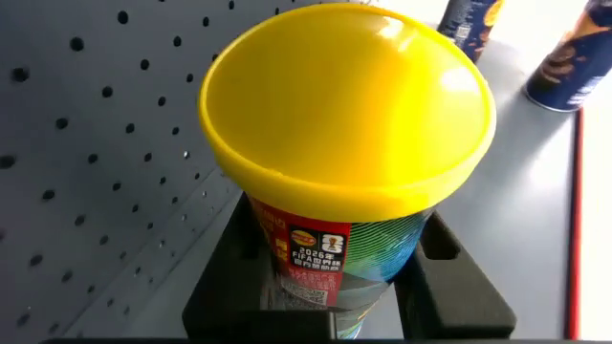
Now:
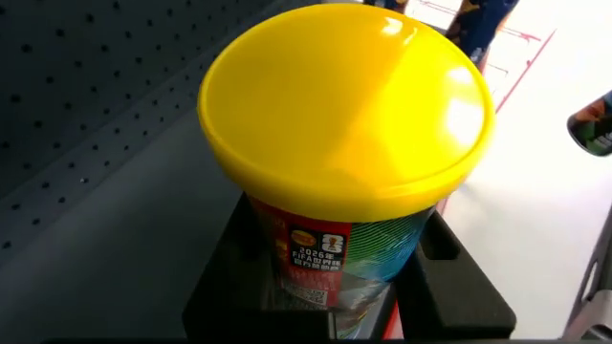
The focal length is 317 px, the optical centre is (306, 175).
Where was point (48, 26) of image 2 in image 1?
[119, 118]
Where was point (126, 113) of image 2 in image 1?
[195, 190]
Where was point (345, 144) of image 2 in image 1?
moved
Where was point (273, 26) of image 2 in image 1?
moved
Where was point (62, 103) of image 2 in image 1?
[131, 199]
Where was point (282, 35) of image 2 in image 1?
moved
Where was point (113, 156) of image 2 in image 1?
[180, 239]
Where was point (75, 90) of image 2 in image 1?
[144, 181]
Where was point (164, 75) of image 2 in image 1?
hidden
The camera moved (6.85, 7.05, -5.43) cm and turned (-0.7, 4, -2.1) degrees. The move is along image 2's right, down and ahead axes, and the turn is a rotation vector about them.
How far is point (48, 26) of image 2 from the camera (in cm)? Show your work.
Same point in image 1: (119, 118)
Lens distortion: small
With the camera's turn undone = (119, 118) rotated by (0.7, -4, 2.1) degrees = (90, 104)
Shift in y = 104 - 26 = 78 px
Pixels from centre = 104 - 175 = -71 px
Depth = (focal length * move down - pixels from centre * move ahead) / shift = (317 * 7.05 - (-71) * (-5.43)) / 78 = (2234.85 - 385.53) / 78 = 1849.32 / 78 = 23.7 cm
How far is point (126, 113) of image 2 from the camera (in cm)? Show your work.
Same point in image 1: (195, 190)
Lens distortion: small
With the camera's turn undone = (195, 190) rotated by (0.7, -4, 2.1) degrees = (169, 182)
Shift in y = 182 - 113 = 69 px
Pixels from centre = 182 - 175 = 7 px
Depth = (focal length * move down - pixels from centre * move ahead) / shift = (317 * 7.05 - 7 * (-5.43)) / 69 = (2234.85 - (-38.01)) / 69 = 2272.86 / 69 = 32.9 cm
